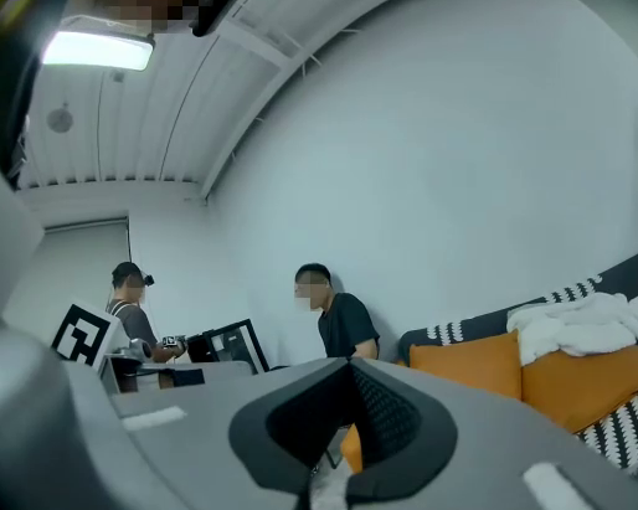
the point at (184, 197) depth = 84.7 inches
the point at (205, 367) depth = 5.3 inches
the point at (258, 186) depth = 66.4 inches
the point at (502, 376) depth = 13.7 inches
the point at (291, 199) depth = 55.3 inches
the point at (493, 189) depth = 22.4 inches
